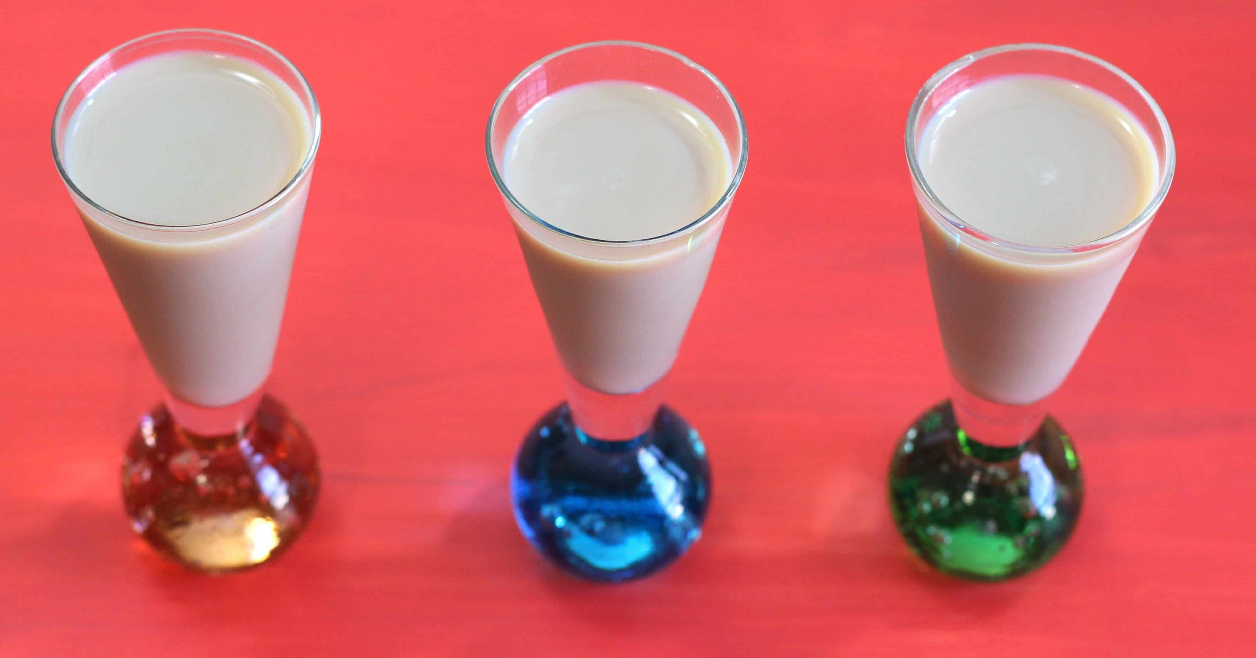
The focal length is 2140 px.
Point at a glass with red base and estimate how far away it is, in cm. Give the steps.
Pixel: (200, 276)
Opposite edges: (177, 30), (230, 570)
Span in the image = sqrt((230 - 177)^2 + (570 - 30)^2) = 543 px
True span ≈ 10.0 cm
Depth = focal length * true span / span in the image = 2140 * 10.0 / 543 = 39.4 cm
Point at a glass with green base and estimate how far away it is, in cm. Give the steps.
Pixel: (1006, 346)
Opposite edges: (972, 576), (1052, 48)
Span in the image = sqrt((1052 - 972)^2 + (576 - 48)^2) = 534 px
True span ≈ 10.2 cm
Depth = focal length * true span / span in the image = 2140 * 10.2 / 534 = 40.9 cm
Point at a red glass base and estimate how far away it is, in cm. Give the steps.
Pixel: (220, 487)
Opposite edges: (122, 494), (318, 482)
Span in the image = sqrt((318 - 122)^2 + (494 - 482)^2) = 196 px
True span ≈ 4.0 cm
Depth = focal length * true span / span in the image = 2140 * 4.0 / 196 = 43.7 cm
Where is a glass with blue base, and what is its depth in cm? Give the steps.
Pixel: (614, 336)
Opposite edges: (610, 581), (618, 42)
Span in the image = sqrt((618 - 610)^2 + (581 - 42)^2) = 539 px
True span ≈ 10.3 cm
Depth = focal length * true span / span in the image = 2140 * 10.3 / 539 = 40.9 cm
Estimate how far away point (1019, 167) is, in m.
0.386
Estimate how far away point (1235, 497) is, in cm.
44.2
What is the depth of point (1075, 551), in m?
0.437
